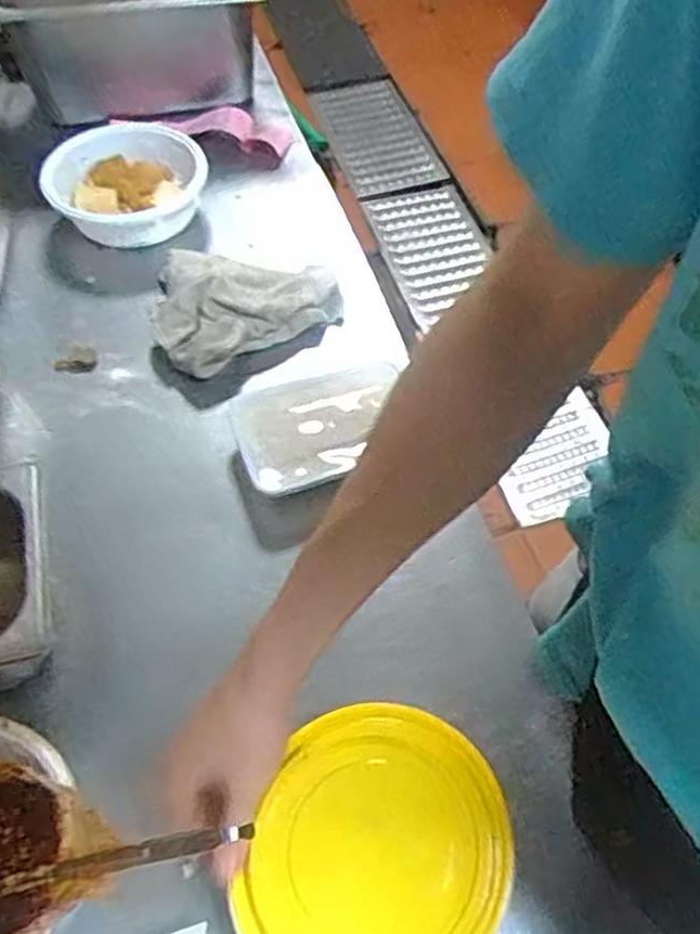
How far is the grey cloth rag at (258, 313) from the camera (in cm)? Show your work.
Endpoints: (160, 297), (341, 320)
Actual span ~ 18.5 cm
Apparent span = sqrt((341 - 160)**2 + (320 - 297)**2) = 182 px
Focal length ~ 780 px
Depth = focal length * actual span / apparent span = 780 * 18.5 / 182 = 79.3 cm
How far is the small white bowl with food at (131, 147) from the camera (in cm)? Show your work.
Endpoints: (38, 178), (207, 178)
Actual span ~ 18.7 cm
Apparent span = 207 - 38 = 169 px
Depth = focal length * actual span / apparent span = 780 * 18.7 / 169 = 86.3 cm
